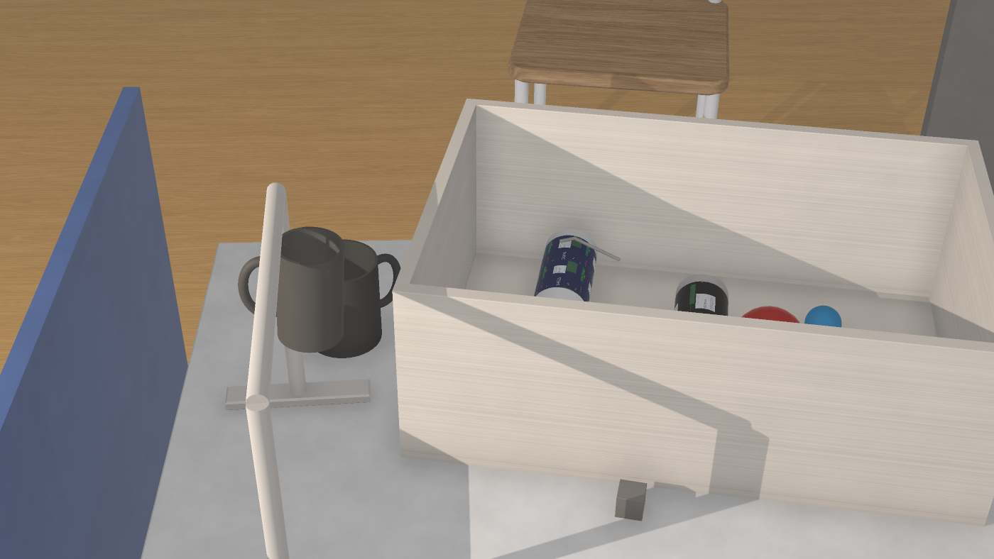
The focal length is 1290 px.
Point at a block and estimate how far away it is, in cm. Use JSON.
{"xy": [630, 500], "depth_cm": 128.8}
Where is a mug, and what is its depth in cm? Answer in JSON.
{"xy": [306, 289], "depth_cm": 123.8}
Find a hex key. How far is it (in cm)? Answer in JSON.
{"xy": [590, 246], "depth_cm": 157.0}
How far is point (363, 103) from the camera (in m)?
3.41
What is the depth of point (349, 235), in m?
2.90
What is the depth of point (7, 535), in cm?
109.0
